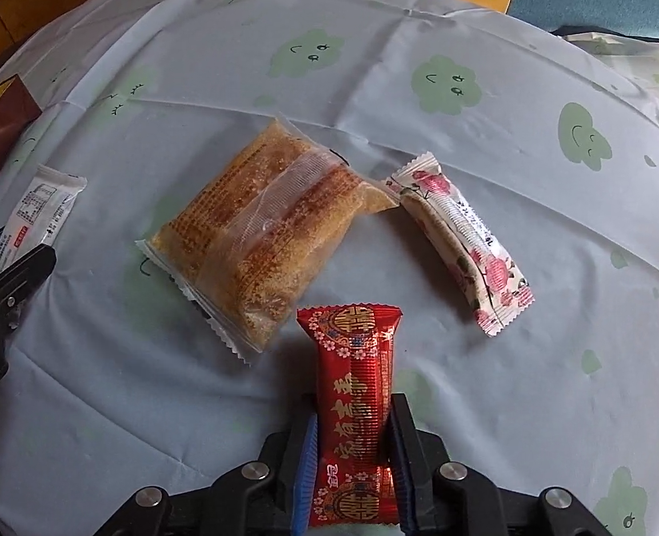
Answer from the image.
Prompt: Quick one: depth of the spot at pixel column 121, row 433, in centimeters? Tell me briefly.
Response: Roughly 11.5 cm from the viewpoint.

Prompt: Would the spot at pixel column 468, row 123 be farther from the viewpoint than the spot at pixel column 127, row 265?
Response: yes

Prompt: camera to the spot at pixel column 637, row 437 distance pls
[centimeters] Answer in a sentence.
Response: I'd estimate 10.4 cm.

